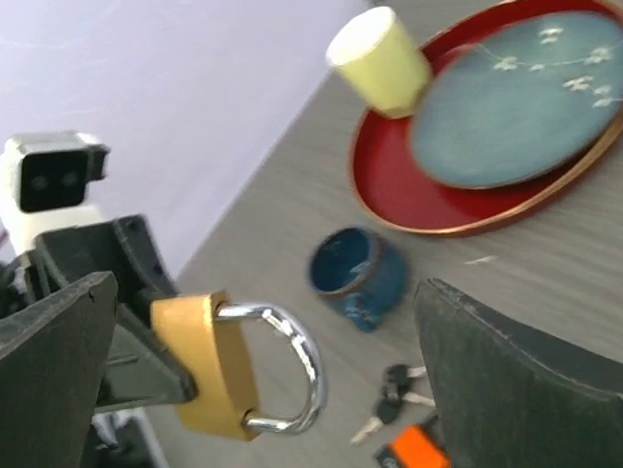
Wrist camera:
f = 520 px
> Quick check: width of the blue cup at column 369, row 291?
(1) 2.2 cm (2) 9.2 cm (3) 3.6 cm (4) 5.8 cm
(2)
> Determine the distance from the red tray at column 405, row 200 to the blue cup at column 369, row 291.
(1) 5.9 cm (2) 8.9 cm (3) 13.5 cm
(3)
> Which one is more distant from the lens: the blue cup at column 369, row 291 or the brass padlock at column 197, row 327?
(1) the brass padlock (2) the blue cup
(2)
